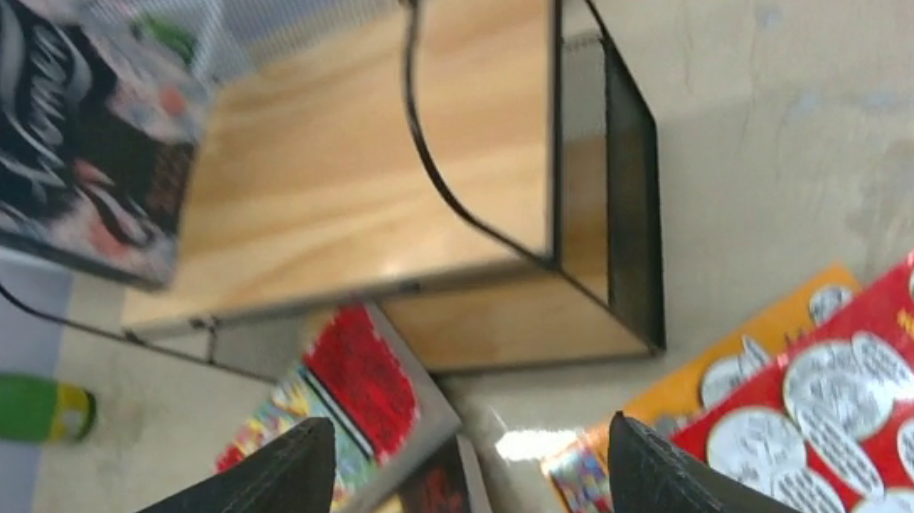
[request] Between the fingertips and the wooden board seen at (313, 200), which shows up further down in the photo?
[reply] The fingertips.
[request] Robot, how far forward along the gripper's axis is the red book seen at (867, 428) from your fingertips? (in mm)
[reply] 82 millimetres.
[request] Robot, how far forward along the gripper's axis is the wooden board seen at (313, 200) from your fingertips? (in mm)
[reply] 191 millimetres.
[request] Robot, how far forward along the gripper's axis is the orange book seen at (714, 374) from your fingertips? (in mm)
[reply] 136 millimetres.
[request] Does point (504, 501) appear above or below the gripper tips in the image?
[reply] Below.
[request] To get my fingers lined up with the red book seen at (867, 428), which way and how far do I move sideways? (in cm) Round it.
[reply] Right 18 centimetres.
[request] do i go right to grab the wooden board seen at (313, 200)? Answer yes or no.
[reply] No.
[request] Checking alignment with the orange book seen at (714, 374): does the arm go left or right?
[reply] Right.
